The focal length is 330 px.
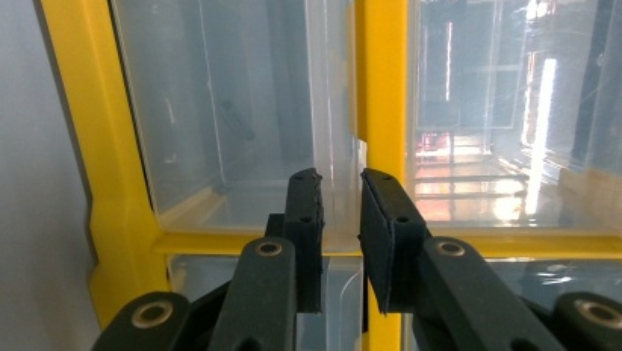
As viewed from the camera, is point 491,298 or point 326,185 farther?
point 326,185

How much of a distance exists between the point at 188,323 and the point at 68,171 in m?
0.093

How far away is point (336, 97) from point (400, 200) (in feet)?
0.106

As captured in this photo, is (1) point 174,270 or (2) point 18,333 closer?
(2) point 18,333

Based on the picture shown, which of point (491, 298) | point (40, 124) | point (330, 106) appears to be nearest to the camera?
point (491, 298)

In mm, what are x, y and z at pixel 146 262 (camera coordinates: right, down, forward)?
(-61, 32, 122)

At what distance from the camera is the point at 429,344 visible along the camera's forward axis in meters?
0.063

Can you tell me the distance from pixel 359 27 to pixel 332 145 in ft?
0.120

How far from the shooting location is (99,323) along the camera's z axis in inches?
4.98

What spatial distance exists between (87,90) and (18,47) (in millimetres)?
22

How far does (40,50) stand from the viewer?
10.9 cm

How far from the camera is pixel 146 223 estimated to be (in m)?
0.122

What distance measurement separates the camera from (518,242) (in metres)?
0.102

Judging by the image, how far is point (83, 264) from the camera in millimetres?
123

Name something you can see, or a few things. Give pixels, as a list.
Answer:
- clear drawer (242,132)

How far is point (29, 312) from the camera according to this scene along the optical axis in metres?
0.103

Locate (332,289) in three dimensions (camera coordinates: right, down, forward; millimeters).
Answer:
(7, 39, 113)

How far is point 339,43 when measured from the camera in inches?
3.34
